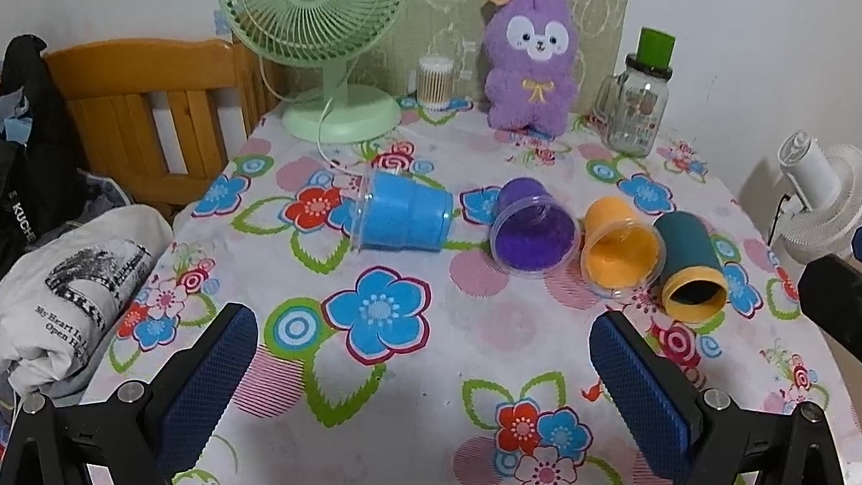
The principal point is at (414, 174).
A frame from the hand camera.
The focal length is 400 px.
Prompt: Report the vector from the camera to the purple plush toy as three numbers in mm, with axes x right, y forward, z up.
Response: (154, 514, 217)

